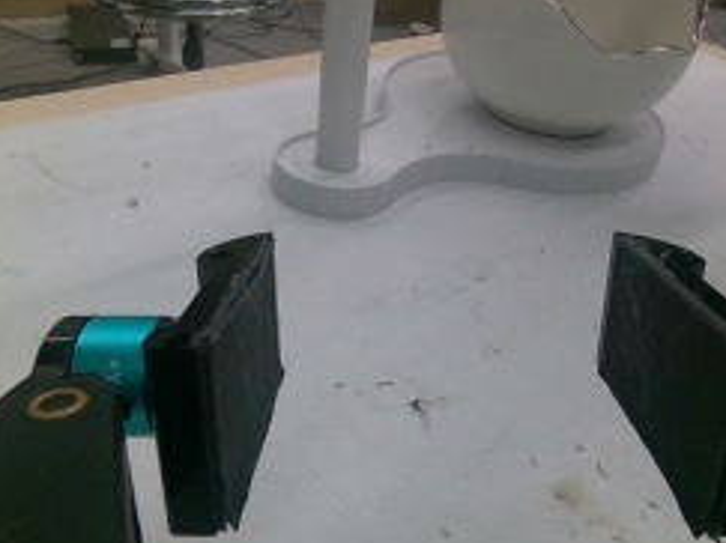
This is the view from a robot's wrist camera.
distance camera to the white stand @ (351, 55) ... 10 in.
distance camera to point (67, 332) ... 3 in.
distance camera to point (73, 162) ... 12 in.
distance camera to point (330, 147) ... 11 in.
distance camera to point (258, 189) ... 12 in.
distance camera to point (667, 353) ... 3 in.
